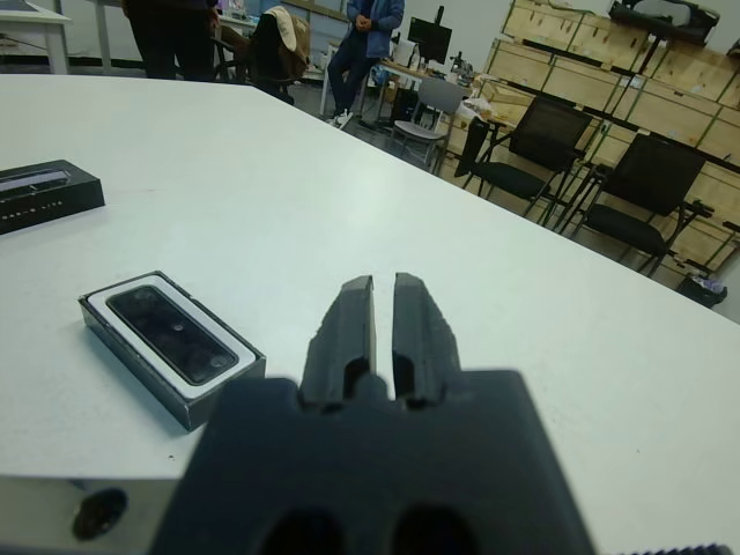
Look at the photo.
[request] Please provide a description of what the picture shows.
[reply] A dark two-fingered gripper extends over a white table bearing two dark boxes, with chairs, people and light wooden panels or crates in the room behind.
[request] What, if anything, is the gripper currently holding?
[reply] Nothing
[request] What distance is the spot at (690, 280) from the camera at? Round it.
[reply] 212 cm
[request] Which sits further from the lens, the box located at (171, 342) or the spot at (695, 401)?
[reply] the spot at (695, 401)
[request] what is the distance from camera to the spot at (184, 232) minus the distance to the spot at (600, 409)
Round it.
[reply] 4 cm
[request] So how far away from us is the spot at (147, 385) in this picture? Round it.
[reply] 18 cm
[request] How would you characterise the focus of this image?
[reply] The tabletop area is reasonably clear, whereas the base of the gripper in the foreground is blurred.
